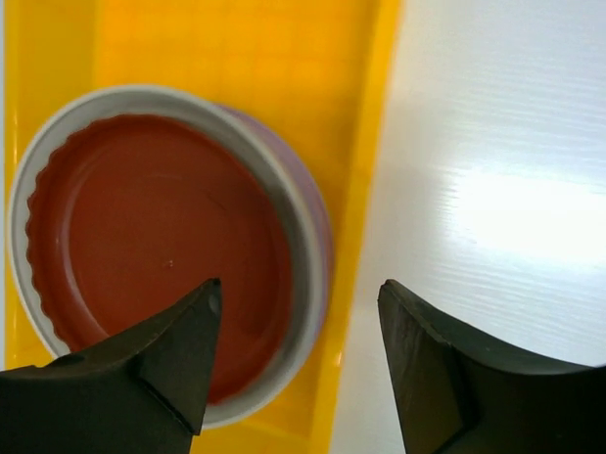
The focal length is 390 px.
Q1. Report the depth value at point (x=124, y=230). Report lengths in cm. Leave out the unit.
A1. 23.6

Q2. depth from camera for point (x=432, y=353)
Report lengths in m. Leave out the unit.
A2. 0.088

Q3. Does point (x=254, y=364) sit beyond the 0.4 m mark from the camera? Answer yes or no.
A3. No.

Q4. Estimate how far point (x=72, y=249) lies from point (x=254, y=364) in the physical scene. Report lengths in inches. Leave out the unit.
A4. 5.4

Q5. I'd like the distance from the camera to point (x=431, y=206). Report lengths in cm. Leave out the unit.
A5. 24.9

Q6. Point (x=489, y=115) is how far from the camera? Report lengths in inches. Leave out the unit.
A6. 9.2

